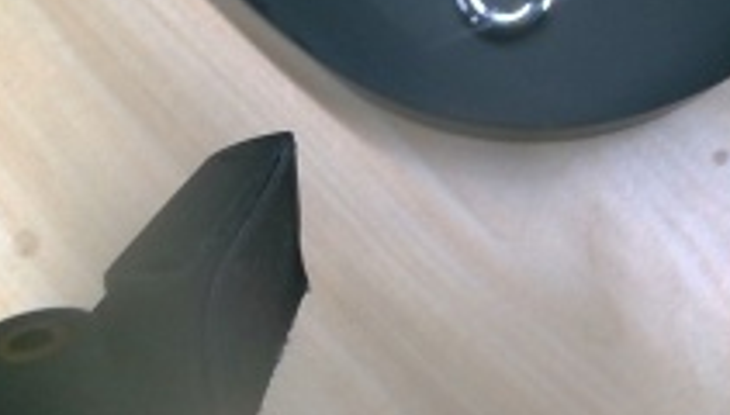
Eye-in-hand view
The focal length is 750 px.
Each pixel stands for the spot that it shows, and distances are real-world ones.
[request] What's the as-the-crow-flies distance from the spot at pixel <108, 364> to the spot at pixel <631, 375>? Answer in a sentence.
[reply] The distance is about 12.4cm.
[request] Tell me how far into the scene the spot at pixel <91, 91> sits, measured from the camera. Answer in a sentence.
[reply] The depth is 18.7cm.
[request] Compute the depth of the spot at pixel <112, 74> in camera coordinates. Answer in a sentence.
[reply] I'd say 18.7cm.
